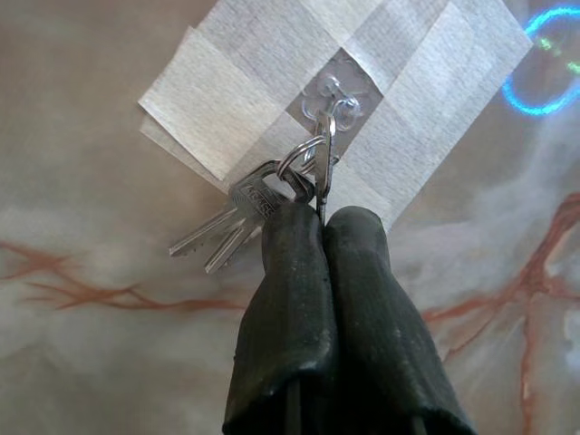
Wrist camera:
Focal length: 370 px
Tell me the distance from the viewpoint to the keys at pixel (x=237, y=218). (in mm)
127 millimetres
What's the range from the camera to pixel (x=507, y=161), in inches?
5.6 inches
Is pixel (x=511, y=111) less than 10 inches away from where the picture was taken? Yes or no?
yes
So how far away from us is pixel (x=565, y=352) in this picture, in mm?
198 millimetres
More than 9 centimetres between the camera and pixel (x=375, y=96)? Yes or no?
yes
